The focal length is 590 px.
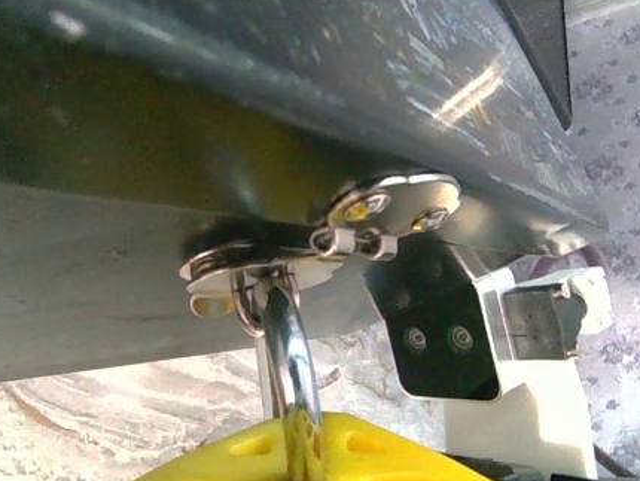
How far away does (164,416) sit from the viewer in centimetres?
19.5

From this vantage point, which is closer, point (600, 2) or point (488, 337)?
point (488, 337)

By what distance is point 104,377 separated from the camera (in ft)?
0.583

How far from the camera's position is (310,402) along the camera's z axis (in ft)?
0.236

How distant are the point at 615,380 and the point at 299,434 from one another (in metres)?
0.684

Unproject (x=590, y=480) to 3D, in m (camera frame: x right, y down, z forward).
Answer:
(0.072, 0.064, 0.160)

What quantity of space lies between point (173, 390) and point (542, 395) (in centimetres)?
11.8

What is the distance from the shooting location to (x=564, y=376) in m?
0.174

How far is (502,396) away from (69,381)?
0.128 metres

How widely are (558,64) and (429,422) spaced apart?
27.3 cm

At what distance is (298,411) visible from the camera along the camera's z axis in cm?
7.1

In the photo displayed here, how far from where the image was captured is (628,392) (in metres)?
0.647

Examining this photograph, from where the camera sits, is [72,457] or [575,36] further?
[575,36]

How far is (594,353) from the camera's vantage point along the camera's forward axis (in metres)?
0.675

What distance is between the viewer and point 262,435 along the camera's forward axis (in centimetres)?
8.3

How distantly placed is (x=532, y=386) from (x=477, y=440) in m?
0.024

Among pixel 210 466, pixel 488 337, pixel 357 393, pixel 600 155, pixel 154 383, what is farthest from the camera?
pixel 600 155

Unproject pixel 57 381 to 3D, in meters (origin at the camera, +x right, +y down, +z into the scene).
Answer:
(-0.076, 0.041, 0.164)

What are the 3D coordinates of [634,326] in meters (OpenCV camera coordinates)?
(0.346, 0.095, 0.661)

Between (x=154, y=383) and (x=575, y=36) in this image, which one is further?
(x=575, y=36)

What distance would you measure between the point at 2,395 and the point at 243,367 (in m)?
0.097

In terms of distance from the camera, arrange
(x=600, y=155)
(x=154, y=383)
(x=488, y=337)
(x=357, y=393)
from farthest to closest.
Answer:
(x=600, y=155) > (x=357, y=393) > (x=154, y=383) > (x=488, y=337)

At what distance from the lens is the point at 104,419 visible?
6.91 inches
